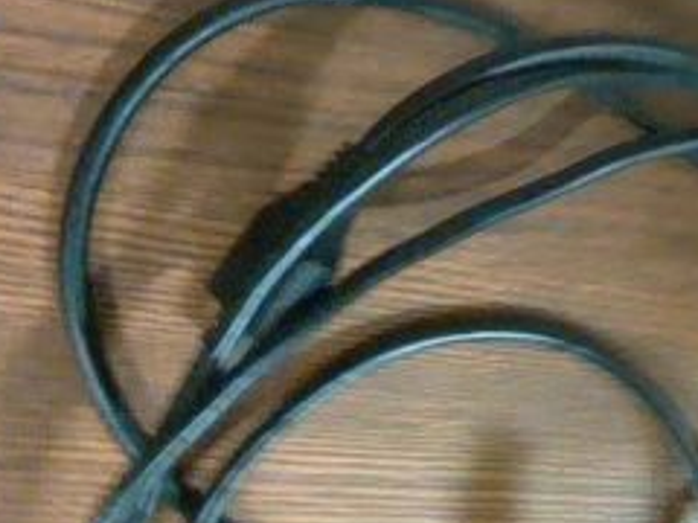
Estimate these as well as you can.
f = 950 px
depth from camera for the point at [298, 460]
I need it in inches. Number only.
8.7

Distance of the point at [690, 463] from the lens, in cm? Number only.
23.9

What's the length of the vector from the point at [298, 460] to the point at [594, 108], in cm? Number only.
10.8

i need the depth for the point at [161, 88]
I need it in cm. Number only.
20.6

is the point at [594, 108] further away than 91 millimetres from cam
yes

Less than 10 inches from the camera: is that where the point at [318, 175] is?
yes

